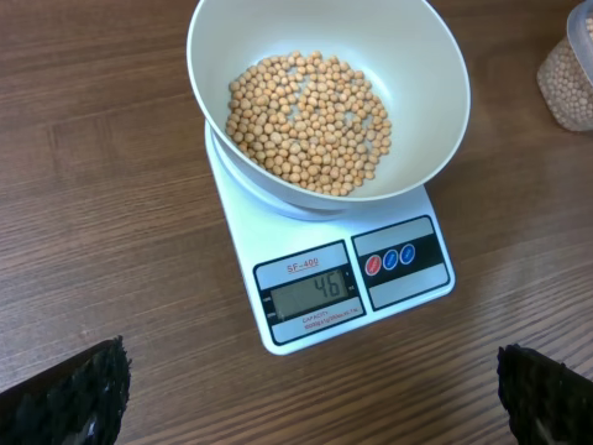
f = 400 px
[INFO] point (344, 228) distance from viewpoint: 11 inches
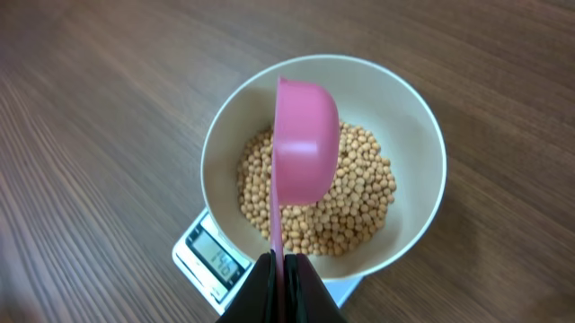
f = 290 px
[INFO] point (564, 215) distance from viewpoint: 10 inches
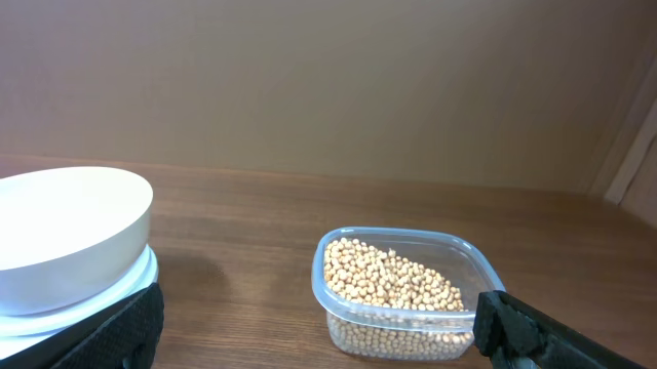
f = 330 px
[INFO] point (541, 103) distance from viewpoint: 23 inches
